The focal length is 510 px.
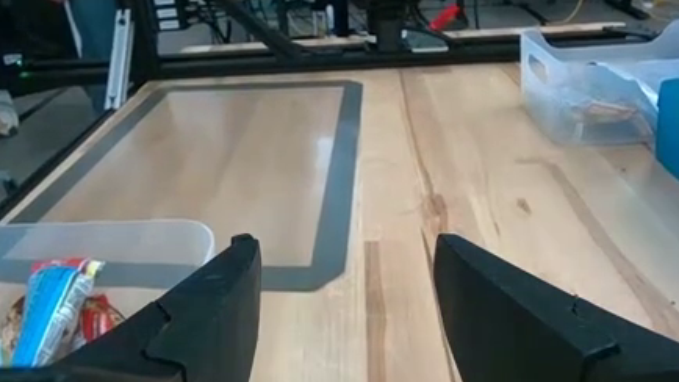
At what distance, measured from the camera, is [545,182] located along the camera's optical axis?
0.446 m

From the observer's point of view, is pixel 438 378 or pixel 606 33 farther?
pixel 606 33

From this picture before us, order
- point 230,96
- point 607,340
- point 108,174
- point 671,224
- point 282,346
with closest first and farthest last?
1. point 607,340
2. point 282,346
3. point 671,224
4. point 108,174
5. point 230,96

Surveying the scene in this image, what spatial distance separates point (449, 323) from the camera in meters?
0.099

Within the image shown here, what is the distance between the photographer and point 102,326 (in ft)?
0.887

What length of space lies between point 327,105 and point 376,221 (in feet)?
0.853

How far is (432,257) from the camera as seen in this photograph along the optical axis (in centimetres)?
36.4

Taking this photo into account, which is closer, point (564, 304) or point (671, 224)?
point (564, 304)

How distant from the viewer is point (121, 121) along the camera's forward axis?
61.9 centimetres

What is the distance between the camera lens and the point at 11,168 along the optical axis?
2.415 meters

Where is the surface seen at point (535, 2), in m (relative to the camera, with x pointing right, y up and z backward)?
(1.956, 1.887, -5.128)

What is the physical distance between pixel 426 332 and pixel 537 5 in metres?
5.467

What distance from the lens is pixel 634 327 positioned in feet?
0.226

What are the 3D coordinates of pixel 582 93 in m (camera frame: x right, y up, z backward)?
(0.222, 0.090, -0.474)

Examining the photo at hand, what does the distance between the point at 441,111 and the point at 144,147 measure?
13.26 inches

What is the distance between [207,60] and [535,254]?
1.945ft

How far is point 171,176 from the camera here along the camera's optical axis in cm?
48.8

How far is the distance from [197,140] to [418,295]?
1.089 ft

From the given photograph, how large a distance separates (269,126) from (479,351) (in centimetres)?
51.6

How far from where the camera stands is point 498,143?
20.16 inches

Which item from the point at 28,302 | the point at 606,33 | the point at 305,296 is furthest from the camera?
the point at 606,33

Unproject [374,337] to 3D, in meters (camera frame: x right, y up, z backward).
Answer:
(0.020, -0.086, -0.303)

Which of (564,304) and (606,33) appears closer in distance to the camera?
(564,304)
